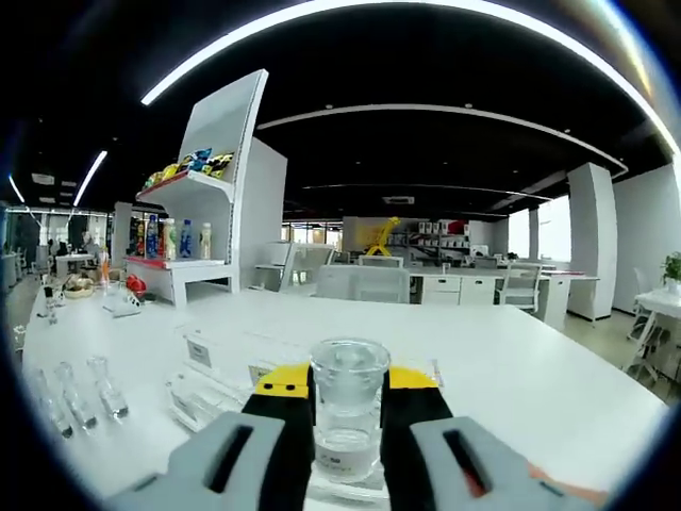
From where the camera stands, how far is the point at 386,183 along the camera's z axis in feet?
15.842

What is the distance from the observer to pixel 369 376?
88mm

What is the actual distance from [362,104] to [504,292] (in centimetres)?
271.7

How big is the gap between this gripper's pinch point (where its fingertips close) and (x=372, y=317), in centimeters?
66.4

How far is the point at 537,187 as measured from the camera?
12.296 ft

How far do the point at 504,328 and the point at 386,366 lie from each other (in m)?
0.708

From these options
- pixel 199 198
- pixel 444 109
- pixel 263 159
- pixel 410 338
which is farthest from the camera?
pixel 263 159

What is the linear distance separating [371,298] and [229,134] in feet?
3.877

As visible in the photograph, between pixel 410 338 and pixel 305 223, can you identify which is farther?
pixel 305 223

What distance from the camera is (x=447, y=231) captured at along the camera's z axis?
5.175 m

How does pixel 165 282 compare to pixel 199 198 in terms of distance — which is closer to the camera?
pixel 165 282

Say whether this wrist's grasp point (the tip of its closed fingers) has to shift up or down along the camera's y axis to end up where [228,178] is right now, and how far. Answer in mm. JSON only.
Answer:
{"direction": "up", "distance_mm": 455}

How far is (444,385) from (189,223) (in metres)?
1.327

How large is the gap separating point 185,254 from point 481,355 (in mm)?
1358

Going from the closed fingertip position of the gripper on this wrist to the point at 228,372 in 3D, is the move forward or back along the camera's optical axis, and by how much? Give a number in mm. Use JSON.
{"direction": "forward", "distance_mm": 85}

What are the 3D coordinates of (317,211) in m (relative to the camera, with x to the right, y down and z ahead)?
(-0.750, -1.055, 5.140)

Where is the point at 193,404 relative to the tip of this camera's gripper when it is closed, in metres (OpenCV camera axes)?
(-0.202, 0.124, 0.051)

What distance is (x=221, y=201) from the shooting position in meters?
0.967

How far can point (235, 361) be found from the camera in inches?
8.55

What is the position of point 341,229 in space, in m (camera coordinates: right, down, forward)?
(-0.200, -0.620, 5.112)

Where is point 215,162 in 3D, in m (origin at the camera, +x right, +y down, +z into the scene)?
(-0.665, -0.467, 0.899)

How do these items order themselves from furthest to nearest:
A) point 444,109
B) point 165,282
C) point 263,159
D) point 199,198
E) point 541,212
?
point 541,212 → point 263,159 → point 444,109 → point 199,198 → point 165,282

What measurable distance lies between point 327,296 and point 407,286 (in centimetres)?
39.1

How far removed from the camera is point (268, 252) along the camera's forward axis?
3.265 metres

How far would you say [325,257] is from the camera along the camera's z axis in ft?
5.498

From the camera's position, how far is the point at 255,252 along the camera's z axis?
297.3cm
